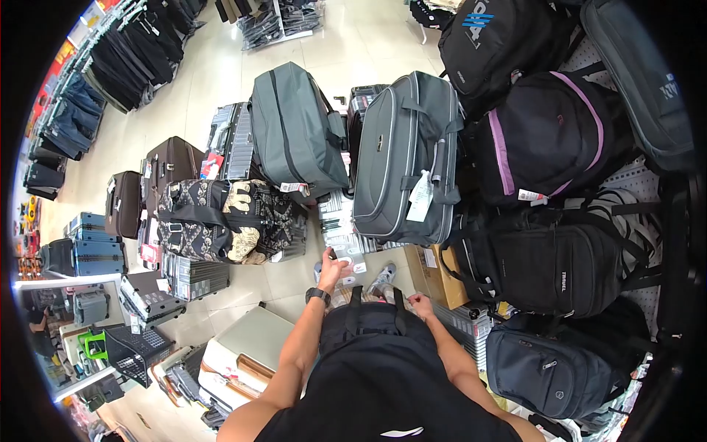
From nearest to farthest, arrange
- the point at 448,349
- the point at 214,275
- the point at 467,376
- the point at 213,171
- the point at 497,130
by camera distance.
the point at 467,376 → the point at 448,349 → the point at 497,130 → the point at 213,171 → the point at 214,275

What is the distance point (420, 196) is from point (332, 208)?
0.397 meters

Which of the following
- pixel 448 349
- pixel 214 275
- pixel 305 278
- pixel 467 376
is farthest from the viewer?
pixel 305 278

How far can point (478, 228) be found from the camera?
751 millimetres

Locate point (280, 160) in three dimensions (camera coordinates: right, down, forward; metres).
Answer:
(-0.216, -0.176, 0.578)

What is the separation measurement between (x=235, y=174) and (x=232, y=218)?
0.384 meters

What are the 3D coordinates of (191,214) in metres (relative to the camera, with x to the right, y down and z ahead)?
(-0.453, -0.029, 0.493)

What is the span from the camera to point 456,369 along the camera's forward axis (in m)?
0.398

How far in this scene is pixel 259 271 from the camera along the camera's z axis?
1410 mm

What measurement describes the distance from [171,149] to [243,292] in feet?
3.376

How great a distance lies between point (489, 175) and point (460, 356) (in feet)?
1.857

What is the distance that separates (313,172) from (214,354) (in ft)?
2.644

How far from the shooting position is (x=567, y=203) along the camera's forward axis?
46.7 centimetres

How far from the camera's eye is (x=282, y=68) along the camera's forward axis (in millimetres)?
593

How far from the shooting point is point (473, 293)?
0.911 meters

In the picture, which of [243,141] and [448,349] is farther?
[243,141]

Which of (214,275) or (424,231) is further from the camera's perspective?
(214,275)

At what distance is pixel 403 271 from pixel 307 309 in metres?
1.085

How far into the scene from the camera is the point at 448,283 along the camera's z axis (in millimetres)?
972

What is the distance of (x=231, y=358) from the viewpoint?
2.231ft

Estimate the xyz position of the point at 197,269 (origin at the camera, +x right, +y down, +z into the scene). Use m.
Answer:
(-0.817, 0.222, 0.919)

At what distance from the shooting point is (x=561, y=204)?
0.476m
